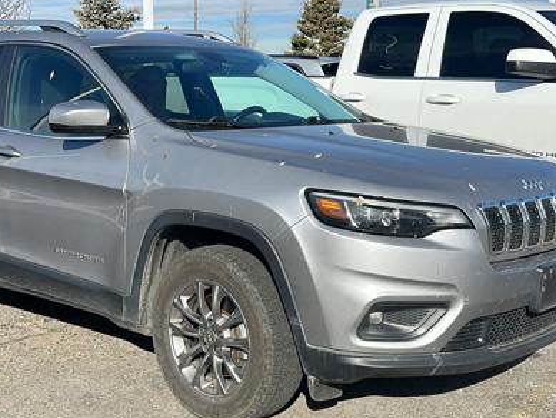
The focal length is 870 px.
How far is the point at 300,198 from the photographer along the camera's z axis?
359cm

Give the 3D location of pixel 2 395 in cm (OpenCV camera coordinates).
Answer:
(-141, 96, 437)

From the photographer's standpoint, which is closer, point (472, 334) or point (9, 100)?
point (472, 334)

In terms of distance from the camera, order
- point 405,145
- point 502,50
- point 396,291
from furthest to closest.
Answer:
point 502,50, point 405,145, point 396,291

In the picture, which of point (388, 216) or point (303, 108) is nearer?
point (388, 216)

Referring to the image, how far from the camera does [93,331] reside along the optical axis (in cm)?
546

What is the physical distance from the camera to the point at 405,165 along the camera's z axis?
3807 millimetres

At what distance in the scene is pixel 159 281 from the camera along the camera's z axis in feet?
13.8

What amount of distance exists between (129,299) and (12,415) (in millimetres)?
790

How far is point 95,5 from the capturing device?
33.9 metres

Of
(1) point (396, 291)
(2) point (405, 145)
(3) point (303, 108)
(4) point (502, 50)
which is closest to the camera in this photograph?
(1) point (396, 291)

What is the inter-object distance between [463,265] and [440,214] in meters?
0.23

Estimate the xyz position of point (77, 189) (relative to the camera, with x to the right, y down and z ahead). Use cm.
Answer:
(-102, -10, 439)

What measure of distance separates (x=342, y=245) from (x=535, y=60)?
3.57 m

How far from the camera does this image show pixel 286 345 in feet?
12.3

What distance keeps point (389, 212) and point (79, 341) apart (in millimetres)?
2532

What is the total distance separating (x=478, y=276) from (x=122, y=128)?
1869 mm

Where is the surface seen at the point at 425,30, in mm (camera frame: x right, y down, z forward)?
(1232, -1494, 7434)

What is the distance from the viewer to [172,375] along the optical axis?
13.7 ft

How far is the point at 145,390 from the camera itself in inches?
176

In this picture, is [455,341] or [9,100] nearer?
[455,341]

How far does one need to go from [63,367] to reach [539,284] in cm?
259

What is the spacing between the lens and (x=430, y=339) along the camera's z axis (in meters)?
3.57
